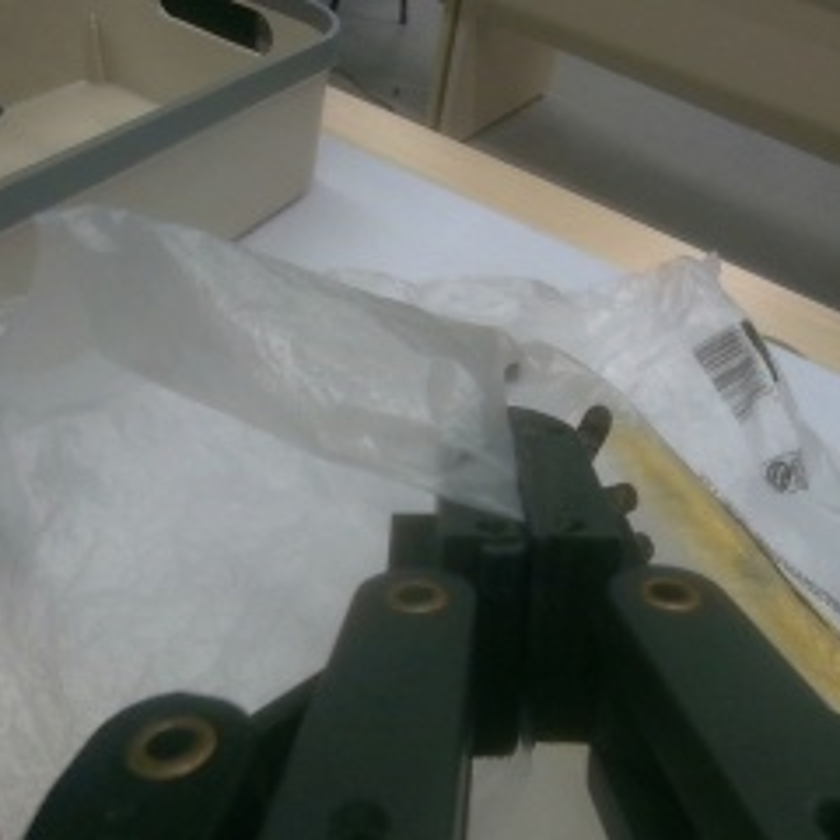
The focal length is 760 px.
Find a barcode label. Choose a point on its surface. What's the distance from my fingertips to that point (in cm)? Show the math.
Where the fingertips would meet: pixel (493, 465), depth ≈ 11.2 cm
Barcode label: pixel (729, 358), depth ≈ 31.4 cm
Forward = object depth - fingertip depth = 31.4 - 11.2 = 20.2 cm
Right of the fingertips ≈ 11.4 cm
Down from the fingertips ≈ -3.2 cm
Total distance = sqrt(forward^2 + right^2 + down^2) = sqrt(20.2^2 + 11.4^2 + (-3.2)^2) = 23.4 cm
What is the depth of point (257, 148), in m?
0.36
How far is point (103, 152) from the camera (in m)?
0.27
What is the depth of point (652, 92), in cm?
241.2
